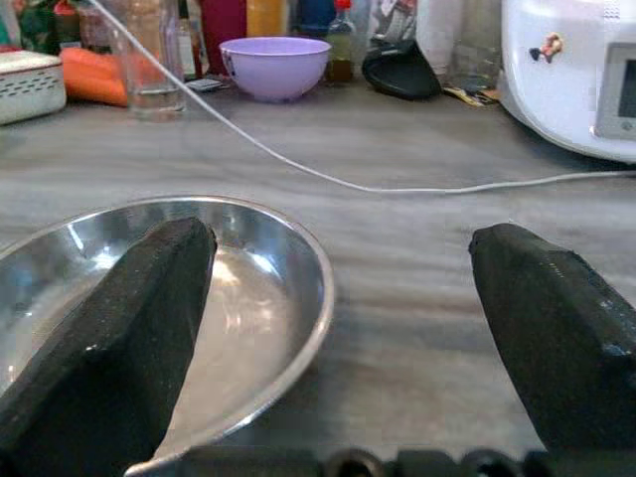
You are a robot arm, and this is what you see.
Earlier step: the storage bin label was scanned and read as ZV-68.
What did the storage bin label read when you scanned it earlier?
ZV-68

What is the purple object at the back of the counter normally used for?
Holding food

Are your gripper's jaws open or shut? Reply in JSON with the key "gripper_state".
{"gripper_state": "open"}

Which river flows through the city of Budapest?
The Danube

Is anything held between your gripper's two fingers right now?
No, there is nothing held between my fingers.

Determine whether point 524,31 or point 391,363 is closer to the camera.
point 391,363

